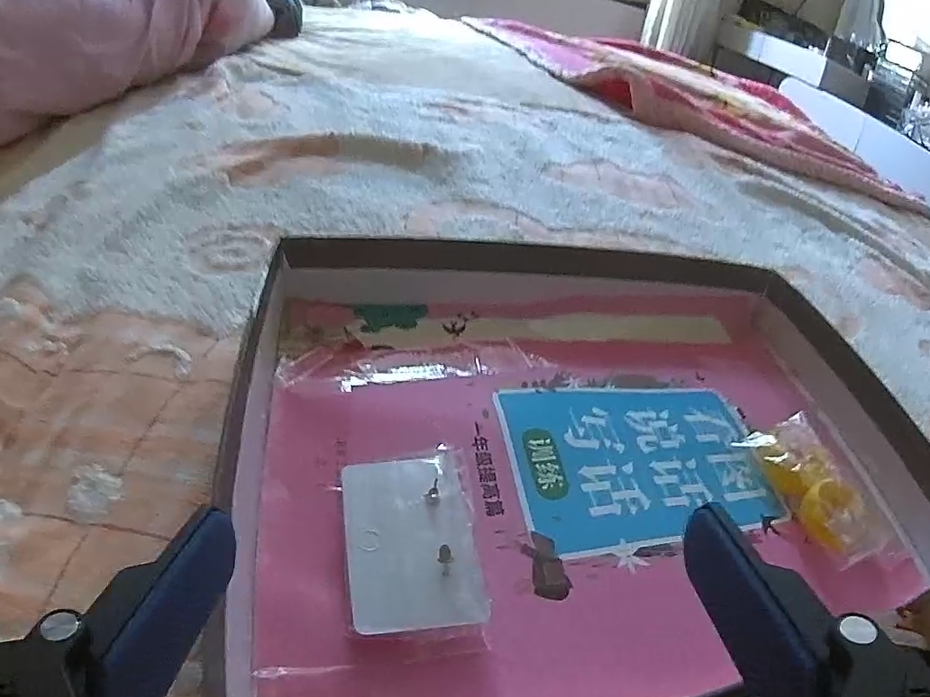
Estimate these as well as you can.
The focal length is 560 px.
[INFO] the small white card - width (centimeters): 3.9
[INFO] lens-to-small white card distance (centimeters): 15.6
